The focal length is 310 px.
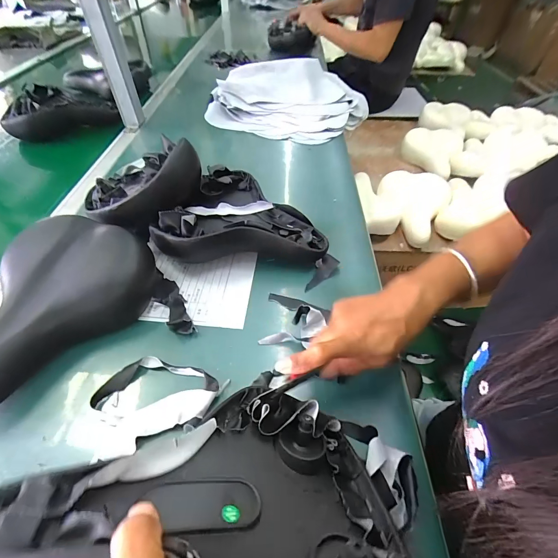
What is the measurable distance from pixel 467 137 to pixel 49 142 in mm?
1355

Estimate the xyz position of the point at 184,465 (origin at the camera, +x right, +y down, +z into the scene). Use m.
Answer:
(-0.064, 0.126, 0.209)

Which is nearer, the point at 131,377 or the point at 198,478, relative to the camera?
the point at 198,478

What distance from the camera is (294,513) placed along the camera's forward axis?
0.20 meters

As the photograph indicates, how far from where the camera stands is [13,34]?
124.2 cm

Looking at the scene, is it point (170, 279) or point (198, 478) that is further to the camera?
point (170, 279)

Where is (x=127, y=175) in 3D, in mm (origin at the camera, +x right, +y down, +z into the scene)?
(-255, -173, 518)

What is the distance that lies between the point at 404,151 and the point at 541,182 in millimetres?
948

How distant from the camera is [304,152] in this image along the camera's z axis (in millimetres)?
729

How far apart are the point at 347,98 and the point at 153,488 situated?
93.7 cm

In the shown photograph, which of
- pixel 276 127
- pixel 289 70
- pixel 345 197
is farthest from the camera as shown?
pixel 289 70

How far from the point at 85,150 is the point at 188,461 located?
853 mm

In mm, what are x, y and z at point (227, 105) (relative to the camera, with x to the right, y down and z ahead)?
(-135, -457, 814)

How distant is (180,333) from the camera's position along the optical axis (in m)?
0.38

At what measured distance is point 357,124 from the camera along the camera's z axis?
0.85m

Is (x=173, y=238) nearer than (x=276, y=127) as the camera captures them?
Yes

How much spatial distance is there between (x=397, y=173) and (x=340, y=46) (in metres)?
0.82

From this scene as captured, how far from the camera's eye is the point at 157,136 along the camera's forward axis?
2.621ft

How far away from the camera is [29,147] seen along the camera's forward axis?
0.74m

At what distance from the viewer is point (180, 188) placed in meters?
0.45

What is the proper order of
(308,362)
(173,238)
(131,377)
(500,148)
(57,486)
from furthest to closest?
(500,148), (173,238), (131,377), (308,362), (57,486)

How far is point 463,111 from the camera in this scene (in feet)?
4.17

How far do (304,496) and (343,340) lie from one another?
0.12m
